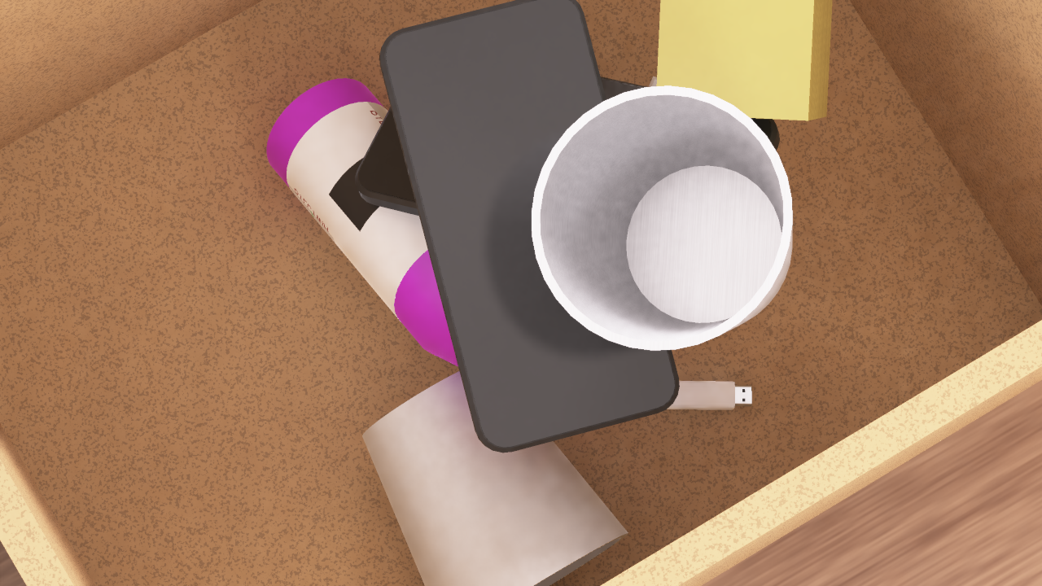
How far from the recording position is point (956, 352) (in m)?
1.334

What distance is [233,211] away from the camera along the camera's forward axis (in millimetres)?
1330

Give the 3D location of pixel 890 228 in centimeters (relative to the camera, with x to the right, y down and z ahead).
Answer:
(14.6, -2.6, 134.1)

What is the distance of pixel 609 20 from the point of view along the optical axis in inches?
53.15

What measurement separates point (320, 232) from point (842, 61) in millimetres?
219

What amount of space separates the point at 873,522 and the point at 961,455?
0.143ft

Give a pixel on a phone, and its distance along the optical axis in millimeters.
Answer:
[476, 217], 1212 millimeters

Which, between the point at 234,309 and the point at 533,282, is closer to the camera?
the point at 533,282

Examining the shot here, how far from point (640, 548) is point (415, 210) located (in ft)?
0.555

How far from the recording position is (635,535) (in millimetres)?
1317

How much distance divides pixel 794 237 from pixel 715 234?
0.490ft

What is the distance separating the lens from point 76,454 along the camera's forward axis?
4.304 feet

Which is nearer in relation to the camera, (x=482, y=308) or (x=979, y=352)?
(x=482, y=308)

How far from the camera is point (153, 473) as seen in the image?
1312 millimetres

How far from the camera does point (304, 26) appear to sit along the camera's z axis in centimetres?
134.4

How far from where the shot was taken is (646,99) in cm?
113.2

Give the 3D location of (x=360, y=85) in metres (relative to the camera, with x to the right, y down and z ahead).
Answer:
(-0.062, -0.080, 1.307)

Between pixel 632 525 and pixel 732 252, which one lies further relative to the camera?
pixel 632 525
